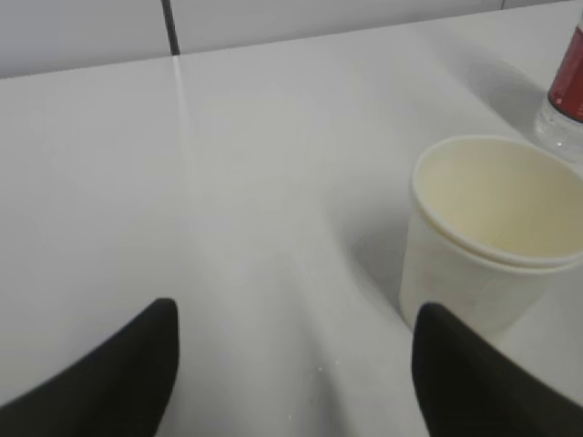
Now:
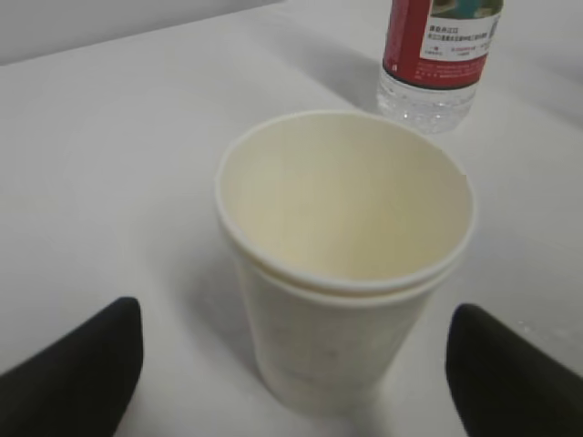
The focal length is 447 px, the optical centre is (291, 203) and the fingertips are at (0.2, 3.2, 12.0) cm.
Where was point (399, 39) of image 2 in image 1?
[569, 78]
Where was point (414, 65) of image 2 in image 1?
[578, 102]
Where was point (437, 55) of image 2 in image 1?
out of view
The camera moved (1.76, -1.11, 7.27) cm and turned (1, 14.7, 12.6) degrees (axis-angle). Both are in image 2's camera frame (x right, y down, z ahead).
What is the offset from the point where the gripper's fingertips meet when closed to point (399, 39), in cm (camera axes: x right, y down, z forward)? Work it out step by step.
Same point in image 1: (569, 78)
Lens distortion: small
Corrected for the turn = (569, 78) rotated by (-1, -14.7, -12.6) degrees = (401, 59)
Parallax in y = 59 − 39 = 20 px
Pixels from centre = 59 − 203 = -144 px
Depth = (focal length × move down − pixels from centre × move ahead) ÷ parallax = (447 × (-1.11) − (-144) × 7.27) ÷ 20 = (-496.17 − (-1046.88)) ÷ 20 = 550.71 ÷ 20 = 27.5 cm
Right of the camera = (x − centre x) × depth ÷ focal length = (399 − 291) × 27.5 ÷ 447 = 6.6 cm
Down from the camera = (y − centre y) × depth ÷ focal length = (39 − 203) × 27.5 ÷ 447 = -10.1 cm
From the fingertips = (right, down, depth) − fingertips = (6.6, -10.1, 27.5) − (0.2, 3.2, 12.0) = (6.4, -13.3, 15.5) cm
Is that point where the fingertips would close? no
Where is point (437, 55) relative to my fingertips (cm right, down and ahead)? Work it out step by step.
Same point in image 1: out of view, so can't triangulate
Depth by eye ≈ 26.0 cm
Right of the camera = (x − centre x) × depth ÷ focal length = (437 − 291) × 26.0 ÷ 447 = 8.5 cm
Down from the camera = (y − centre y) × depth ÷ focal length = (55 − 203) × 26.0 ÷ 447 = -8.6 cm
From the fingertips = (right, down, depth) − fingertips = (8.5, -8.6, 26.0) − (0.2, 3.2, 12.0) = (8.3, -11.8, 14.0) cm
Is that point where the fingertips would close? no
